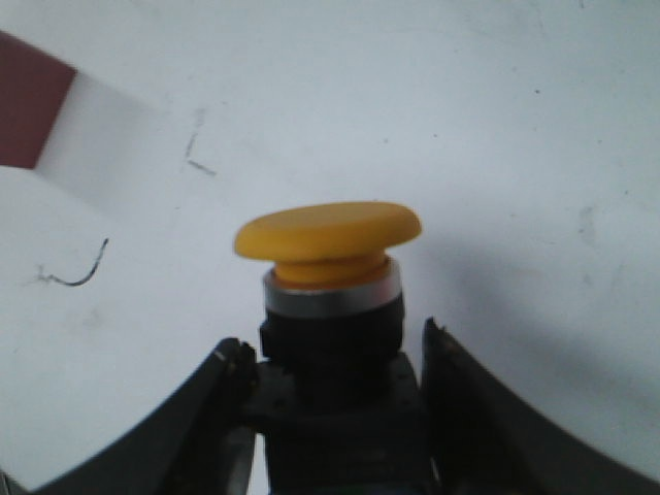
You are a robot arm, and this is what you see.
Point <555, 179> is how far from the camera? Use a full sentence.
In this image, the depth of point <555, 179> is roughly 0.216 metres.
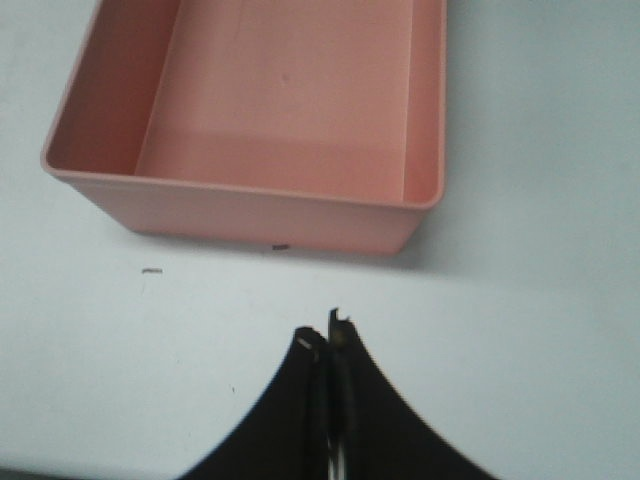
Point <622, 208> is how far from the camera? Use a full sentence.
In this image, the depth of point <622, 208> is roughly 0.392 metres.
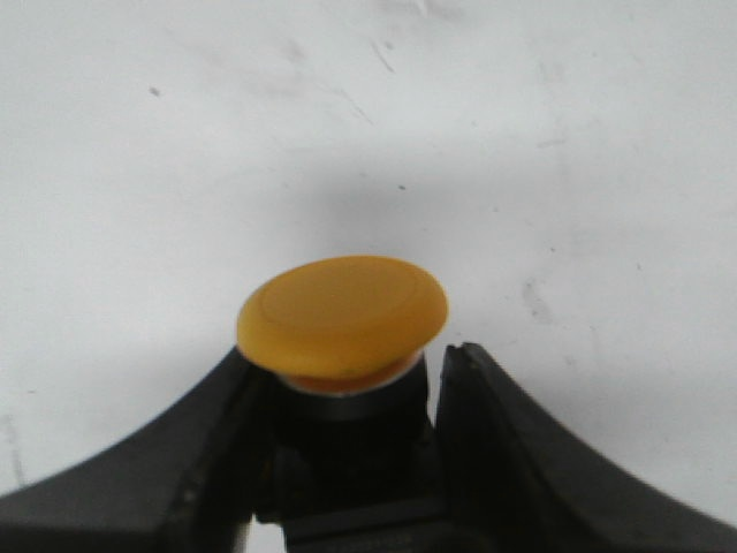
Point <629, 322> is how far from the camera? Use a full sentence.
In this image, the depth of point <629, 322> is roughly 0.194 metres.
